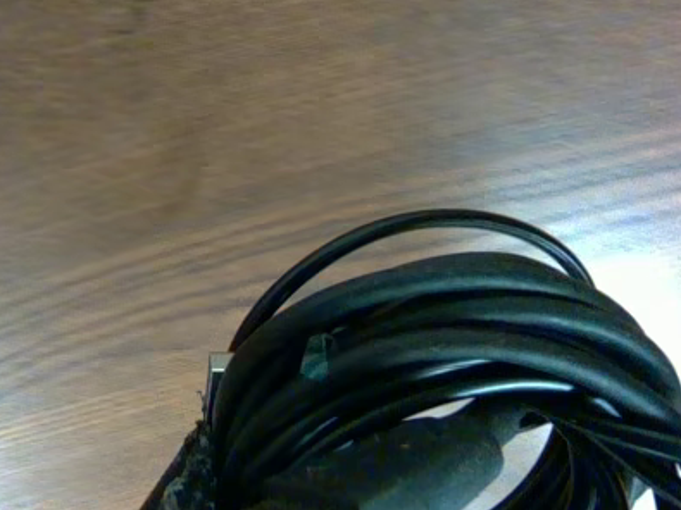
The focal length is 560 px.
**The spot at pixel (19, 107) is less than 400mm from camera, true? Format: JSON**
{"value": true}

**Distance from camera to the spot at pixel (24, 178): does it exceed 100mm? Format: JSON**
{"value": true}

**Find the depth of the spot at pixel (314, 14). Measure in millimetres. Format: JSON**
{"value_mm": 182}

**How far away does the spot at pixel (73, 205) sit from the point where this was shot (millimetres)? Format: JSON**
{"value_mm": 175}

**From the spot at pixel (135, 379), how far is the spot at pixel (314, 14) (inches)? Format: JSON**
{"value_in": 5.6}

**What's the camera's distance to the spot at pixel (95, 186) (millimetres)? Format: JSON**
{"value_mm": 175}

